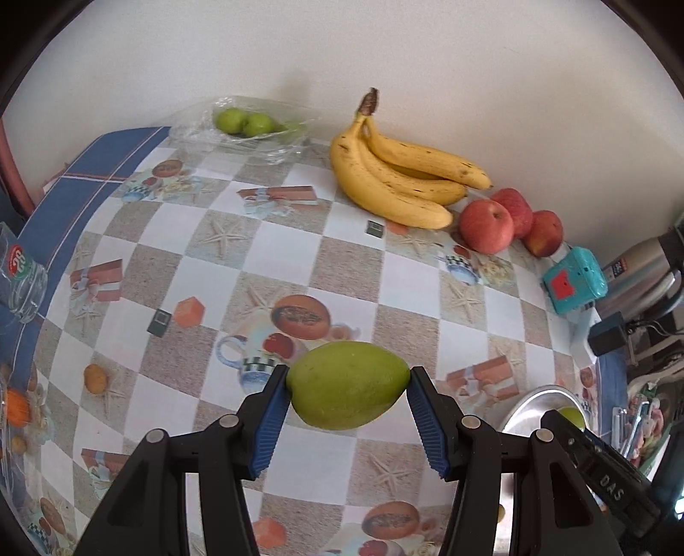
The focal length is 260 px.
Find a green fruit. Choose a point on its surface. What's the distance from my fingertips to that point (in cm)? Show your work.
Where the fingertips would meet: pixel (345, 369), depth ≈ 13.1 cm
Green fruit: pixel (343, 385), depth ≈ 9.3 cm
Forward = object depth - fingertip depth = 9.3 - 13.1 = -3.8 cm
Right of the fingertips ≈ -0.1 cm
Down from the fingertips ≈ -0.4 cm
Straight-line distance = √(forward² + right² + down²) = √((-3.8)² + (-0.1)² + (-0.4)²) = 3.8 cm
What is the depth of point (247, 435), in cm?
6.7
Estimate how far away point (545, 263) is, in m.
0.36
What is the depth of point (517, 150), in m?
0.30
